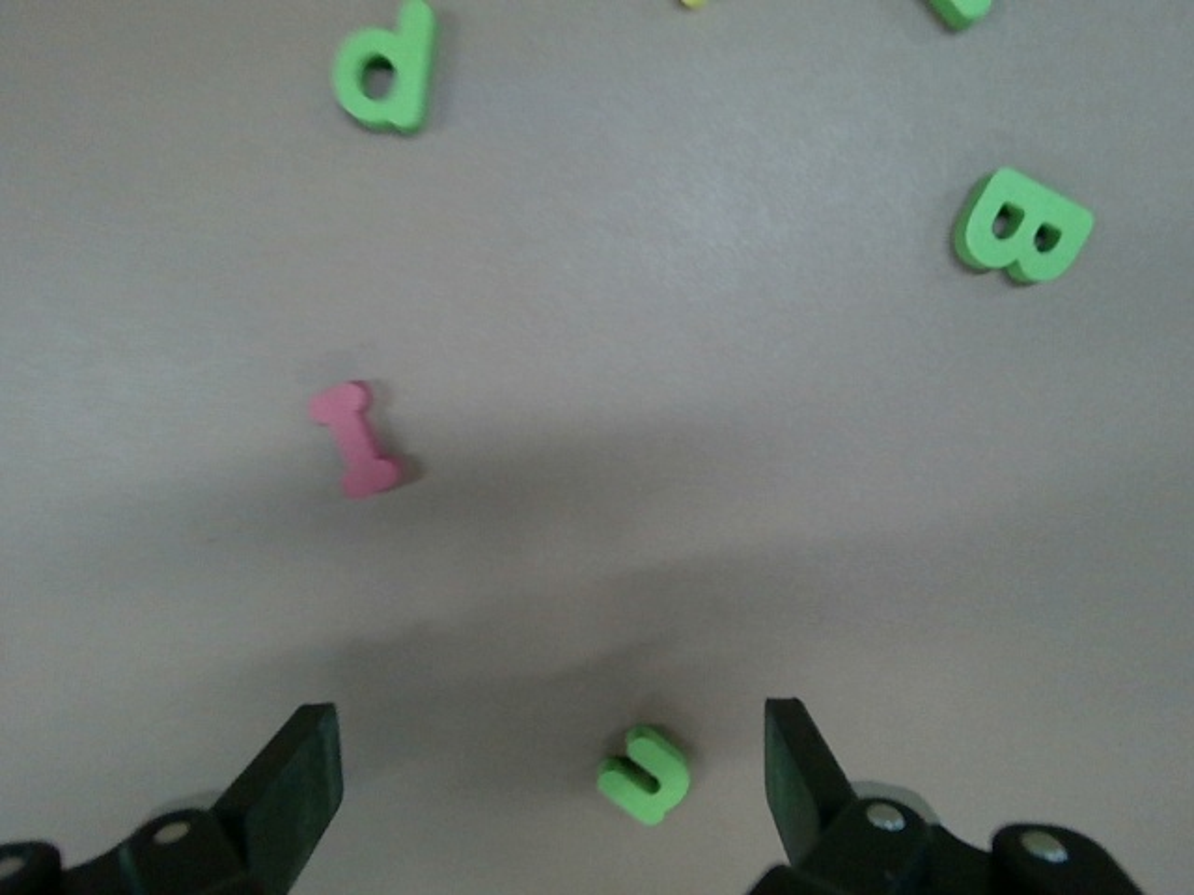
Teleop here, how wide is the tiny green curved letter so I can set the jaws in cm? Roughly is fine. 3
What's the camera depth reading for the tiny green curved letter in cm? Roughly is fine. 23
